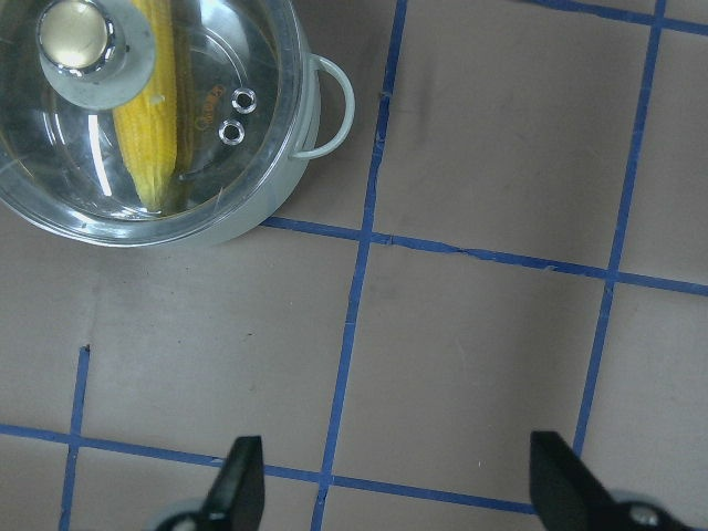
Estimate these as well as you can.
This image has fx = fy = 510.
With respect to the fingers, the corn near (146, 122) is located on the left.
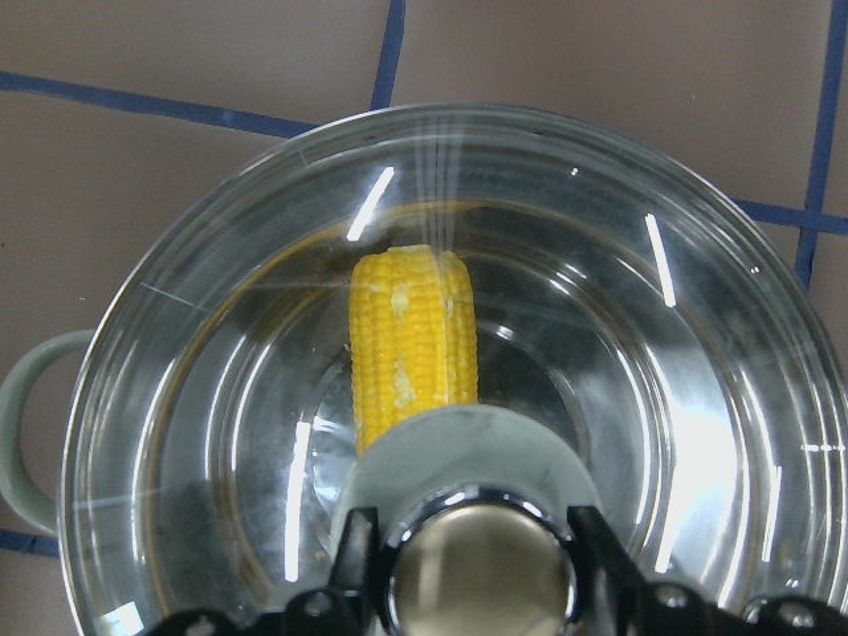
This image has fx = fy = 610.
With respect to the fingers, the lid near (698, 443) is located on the right.
